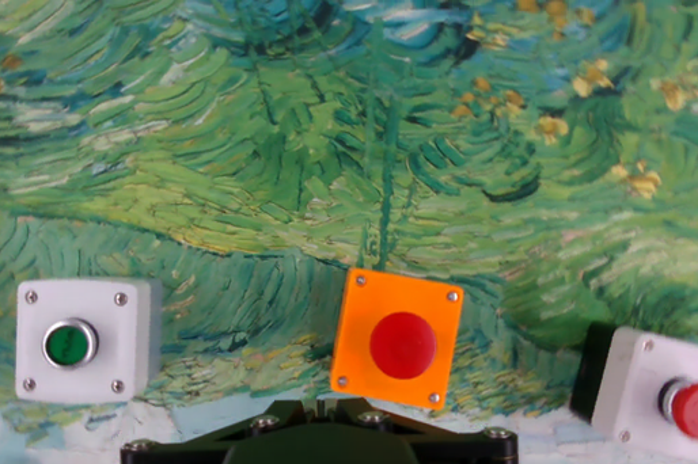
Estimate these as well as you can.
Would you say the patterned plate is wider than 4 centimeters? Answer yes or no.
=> can't see any patterned plate
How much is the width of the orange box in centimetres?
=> 7 centimeters
